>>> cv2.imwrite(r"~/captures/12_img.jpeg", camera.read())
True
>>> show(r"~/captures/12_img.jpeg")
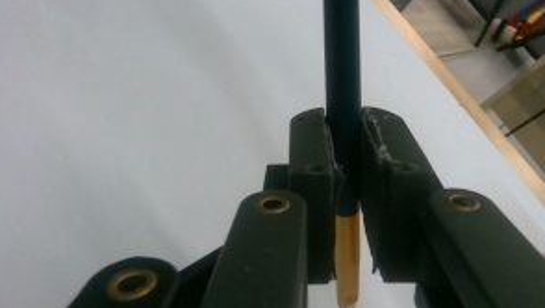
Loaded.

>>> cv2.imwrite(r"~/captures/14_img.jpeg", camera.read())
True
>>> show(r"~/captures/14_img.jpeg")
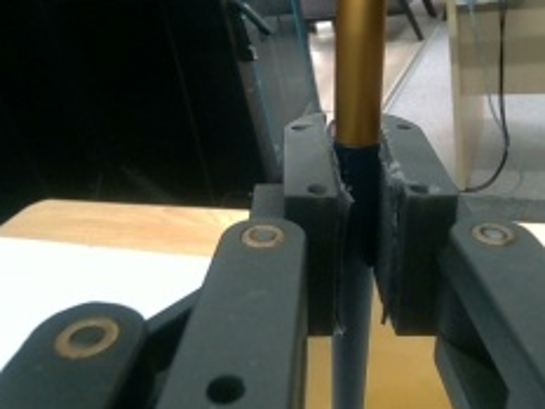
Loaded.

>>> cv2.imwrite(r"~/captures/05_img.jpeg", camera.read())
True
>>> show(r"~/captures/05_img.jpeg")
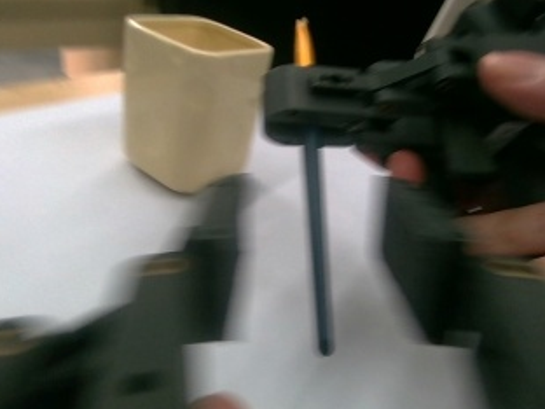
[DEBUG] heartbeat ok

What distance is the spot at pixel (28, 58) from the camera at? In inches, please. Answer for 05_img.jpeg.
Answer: 84.3 inches
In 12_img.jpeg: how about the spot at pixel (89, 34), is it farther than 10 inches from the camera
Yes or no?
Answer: no
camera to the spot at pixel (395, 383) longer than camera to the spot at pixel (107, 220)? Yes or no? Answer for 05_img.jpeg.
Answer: no
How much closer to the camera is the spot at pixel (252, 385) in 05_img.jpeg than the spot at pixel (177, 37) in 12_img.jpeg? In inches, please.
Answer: 1.2 inches
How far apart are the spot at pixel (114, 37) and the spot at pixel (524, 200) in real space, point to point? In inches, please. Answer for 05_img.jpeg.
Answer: 69.4 inches
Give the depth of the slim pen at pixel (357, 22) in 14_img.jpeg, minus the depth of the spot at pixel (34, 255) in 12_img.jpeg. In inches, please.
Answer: -1.1 inches
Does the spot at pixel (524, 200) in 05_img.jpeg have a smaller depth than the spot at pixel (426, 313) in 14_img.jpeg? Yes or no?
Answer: no
